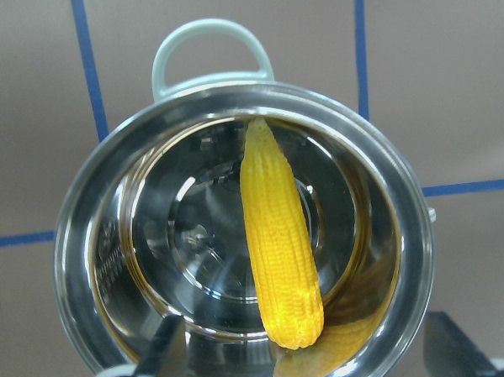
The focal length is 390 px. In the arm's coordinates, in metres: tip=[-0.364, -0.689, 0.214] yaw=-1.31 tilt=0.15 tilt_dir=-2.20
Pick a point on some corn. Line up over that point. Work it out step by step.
Corn: pixel (287, 285)
Going straight down, the gripper lands at: (273, 228)
Offset right in the picture ≈ 0.010 m
Offset up in the picture ≈ -0.042 m
Picture right, in the arm's axes = (cos(yaw), sin(yaw)) = (cos(-1.31), sin(-1.31)) = (0.258, -0.966)
Picture up, in the arm's axes = (-sin(yaw), cos(yaw)) = (0.966, 0.258)
Move = offset right × picture right + offset up × picture up = 0.010 × (0.258, -0.966) + (-0.042) × (0.966, 0.258) = (-0.038, -0.020) m
New position = tip + move = (-0.364, -0.689) + (-0.038, -0.020) = (-0.402, -0.709) m
Length of the move = √((-0.038)² + (-0.020)²) = 0.043 m
Lined up to begin with (within 0.02 m)? 0.043 ≥ 0.02, so no
